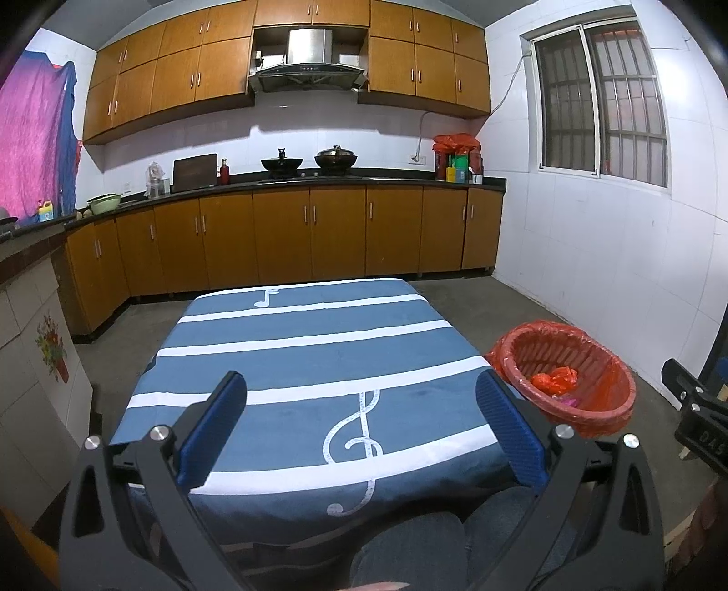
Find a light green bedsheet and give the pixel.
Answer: no light green bedsheet in this image
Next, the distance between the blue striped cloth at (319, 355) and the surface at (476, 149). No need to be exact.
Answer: 249 centimeters
